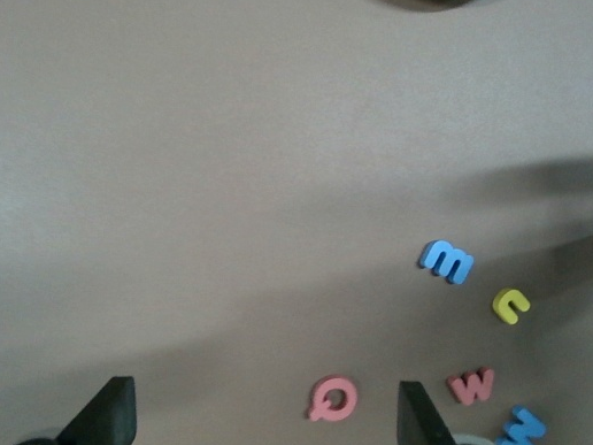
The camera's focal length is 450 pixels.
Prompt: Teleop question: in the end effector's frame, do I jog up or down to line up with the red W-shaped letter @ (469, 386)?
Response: down

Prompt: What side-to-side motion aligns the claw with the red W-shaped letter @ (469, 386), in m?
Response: right by 0.146 m

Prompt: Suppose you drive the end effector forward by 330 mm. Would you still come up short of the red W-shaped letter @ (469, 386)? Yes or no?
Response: no

